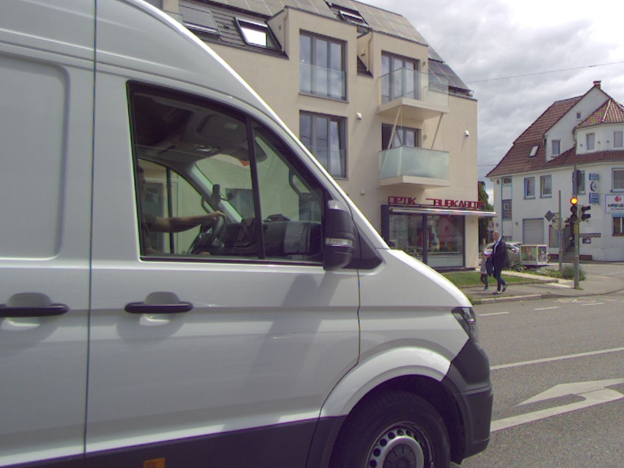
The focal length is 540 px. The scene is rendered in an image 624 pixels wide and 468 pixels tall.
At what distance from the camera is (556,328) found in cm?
911

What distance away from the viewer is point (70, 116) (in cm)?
361

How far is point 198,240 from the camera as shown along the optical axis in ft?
7.73

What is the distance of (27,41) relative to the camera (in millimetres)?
2141

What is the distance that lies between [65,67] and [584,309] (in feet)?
39.3

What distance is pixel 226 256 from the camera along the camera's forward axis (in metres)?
2.43

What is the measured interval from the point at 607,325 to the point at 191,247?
9191mm

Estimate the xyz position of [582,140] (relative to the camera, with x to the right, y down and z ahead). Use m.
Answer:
(21.39, -7.12, 40.28)

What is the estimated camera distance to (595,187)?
128 ft

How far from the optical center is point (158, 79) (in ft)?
7.65

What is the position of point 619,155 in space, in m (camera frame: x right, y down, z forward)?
(22.91, -5.61, 37.60)

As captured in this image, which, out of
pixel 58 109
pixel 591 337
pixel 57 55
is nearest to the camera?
pixel 57 55

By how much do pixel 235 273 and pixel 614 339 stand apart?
7589mm

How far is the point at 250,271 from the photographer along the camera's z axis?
7.89ft

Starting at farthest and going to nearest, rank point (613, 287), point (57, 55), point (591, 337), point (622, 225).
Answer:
point (622, 225)
point (613, 287)
point (591, 337)
point (57, 55)

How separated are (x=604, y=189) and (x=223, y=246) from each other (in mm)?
42676

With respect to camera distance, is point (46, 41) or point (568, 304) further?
point (568, 304)

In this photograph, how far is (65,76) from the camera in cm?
219

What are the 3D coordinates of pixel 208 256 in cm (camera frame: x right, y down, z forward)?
(-44, 9, 240)

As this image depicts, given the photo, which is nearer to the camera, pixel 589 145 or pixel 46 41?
pixel 46 41

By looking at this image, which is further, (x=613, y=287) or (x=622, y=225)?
(x=622, y=225)

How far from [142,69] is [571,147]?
45025mm

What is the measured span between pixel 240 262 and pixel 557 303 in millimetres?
12456
